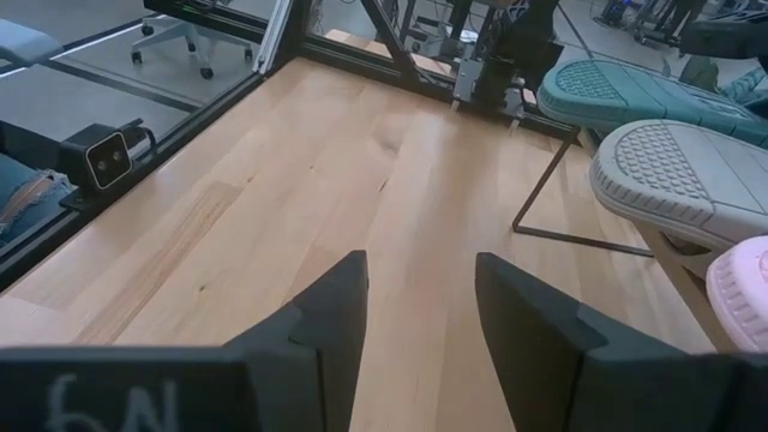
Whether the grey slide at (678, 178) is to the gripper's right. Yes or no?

Yes

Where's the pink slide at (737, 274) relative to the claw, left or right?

right

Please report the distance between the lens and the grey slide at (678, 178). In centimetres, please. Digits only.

18.9

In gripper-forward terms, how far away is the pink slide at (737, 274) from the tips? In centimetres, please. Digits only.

3.5

